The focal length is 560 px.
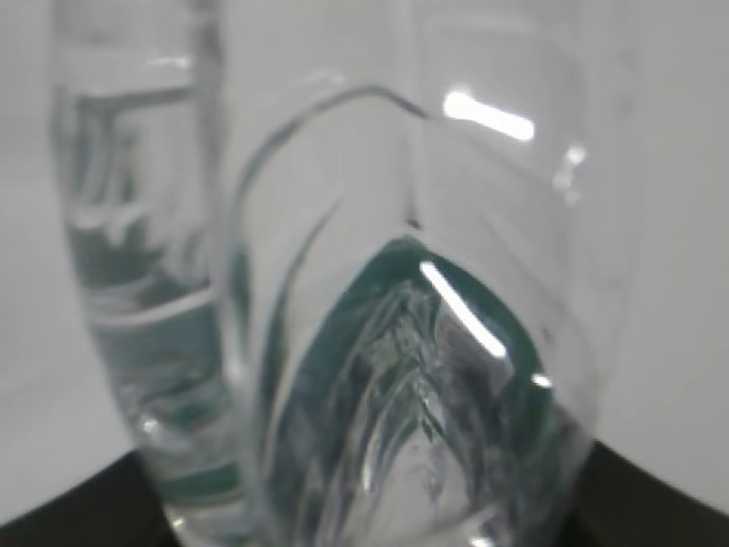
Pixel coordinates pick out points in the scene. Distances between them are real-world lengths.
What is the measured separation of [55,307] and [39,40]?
0.118 metres

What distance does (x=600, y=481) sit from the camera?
71 mm

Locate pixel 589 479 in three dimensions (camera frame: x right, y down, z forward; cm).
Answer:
(2.8, 2.9, 7.2)

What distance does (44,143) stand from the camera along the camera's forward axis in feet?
0.818

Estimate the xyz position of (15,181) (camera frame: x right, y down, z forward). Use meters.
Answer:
(-0.148, -0.030, 0.237)

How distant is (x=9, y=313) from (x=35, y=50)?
0.113m

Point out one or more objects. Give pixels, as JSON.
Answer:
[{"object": "bottle", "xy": [376, 343]}]

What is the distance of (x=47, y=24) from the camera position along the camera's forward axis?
24.6 cm

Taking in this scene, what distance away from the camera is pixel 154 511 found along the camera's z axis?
6.4 cm

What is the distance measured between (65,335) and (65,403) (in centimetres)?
3.3

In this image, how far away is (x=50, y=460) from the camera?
0.262 meters

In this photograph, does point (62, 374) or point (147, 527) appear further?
point (62, 374)

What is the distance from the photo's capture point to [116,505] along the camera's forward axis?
0.217 ft

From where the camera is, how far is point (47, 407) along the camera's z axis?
258 millimetres

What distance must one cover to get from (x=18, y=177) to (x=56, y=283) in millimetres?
51

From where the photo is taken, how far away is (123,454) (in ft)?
1.008
